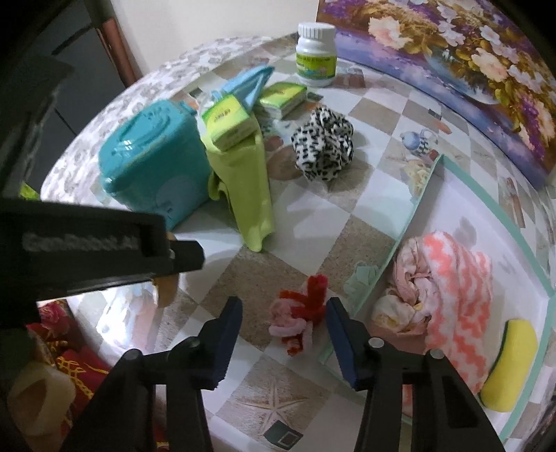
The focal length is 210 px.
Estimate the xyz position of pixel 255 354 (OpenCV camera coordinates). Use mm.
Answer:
(-19, 80, 142)

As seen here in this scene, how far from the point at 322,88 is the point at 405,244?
0.860 feet

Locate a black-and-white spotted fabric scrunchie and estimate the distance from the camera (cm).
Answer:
(323, 146), 15.4 cm

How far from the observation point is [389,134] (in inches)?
8.46

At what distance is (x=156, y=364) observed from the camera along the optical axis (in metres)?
0.062

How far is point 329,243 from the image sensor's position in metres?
0.171

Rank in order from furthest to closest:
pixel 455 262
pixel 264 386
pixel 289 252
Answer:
pixel 289 252
pixel 264 386
pixel 455 262

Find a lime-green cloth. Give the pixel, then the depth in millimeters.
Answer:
(250,180), 184 millimeters

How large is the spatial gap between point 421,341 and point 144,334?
0.715 feet

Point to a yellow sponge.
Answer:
(511, 365)

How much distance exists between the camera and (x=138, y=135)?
0.109m

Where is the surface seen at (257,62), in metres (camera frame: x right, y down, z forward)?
(-0.045, -0.340, 0.290)

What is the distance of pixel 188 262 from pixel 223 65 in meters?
0.359

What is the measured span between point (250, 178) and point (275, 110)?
10.2cm

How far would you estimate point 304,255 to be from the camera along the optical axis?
0.554 feet

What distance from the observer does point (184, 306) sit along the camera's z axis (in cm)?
15.6

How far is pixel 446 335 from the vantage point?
9.5cm

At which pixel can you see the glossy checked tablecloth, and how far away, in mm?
(278, 403), 125 mm

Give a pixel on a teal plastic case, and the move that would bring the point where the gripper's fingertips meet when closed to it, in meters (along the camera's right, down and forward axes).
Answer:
(153, 163), offset (-0.082, -0.088, -0.018)

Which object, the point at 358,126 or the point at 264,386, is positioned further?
the point at 358,126

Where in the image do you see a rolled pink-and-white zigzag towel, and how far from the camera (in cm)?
(448, 289), 10.6 cm

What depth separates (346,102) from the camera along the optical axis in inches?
9.41

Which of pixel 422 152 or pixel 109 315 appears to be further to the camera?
pixel 422 152
